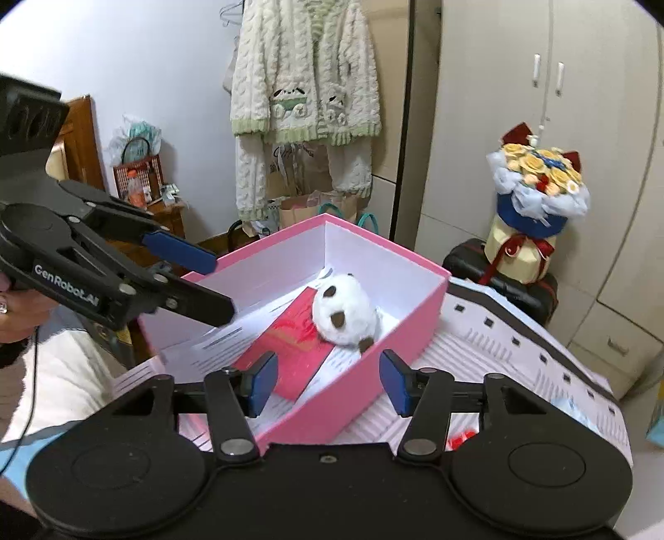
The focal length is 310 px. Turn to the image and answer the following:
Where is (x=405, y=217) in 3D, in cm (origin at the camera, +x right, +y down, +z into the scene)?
(34.2, -31.7, 132.8)

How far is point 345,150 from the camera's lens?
1.188 meters

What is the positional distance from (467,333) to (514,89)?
0.756 metres

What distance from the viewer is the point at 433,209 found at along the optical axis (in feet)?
3.417

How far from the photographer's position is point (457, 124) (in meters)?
0.824

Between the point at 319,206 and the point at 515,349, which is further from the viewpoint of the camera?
the point at 319,206

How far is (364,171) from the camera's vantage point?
4.132ft

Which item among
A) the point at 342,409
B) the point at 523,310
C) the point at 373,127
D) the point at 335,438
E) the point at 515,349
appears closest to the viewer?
the point at 342,409

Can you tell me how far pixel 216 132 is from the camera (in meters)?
1.367

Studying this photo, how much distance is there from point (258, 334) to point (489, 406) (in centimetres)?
35.5

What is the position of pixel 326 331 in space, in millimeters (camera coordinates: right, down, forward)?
(-2, 51, 360)

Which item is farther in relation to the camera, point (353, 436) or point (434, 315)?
point (434, 315)

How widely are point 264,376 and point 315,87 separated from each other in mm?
1067

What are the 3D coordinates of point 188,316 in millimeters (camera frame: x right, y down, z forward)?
(-73, 15, 149)

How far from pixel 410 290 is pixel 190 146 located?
4.669 ft

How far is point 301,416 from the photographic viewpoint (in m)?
0.210

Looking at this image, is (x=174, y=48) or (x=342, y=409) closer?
(x=342, y=409)

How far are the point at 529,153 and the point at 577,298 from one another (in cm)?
53.2

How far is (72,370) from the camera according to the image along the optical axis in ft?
1.867

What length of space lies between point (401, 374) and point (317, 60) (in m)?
1.110

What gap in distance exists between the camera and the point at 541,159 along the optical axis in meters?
0.534

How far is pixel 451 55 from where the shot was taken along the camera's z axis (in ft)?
2.316

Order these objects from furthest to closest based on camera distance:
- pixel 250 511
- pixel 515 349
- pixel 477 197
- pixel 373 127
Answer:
pixel 373 127
pixel 477 197
pixel 515 349
pixel 250 511
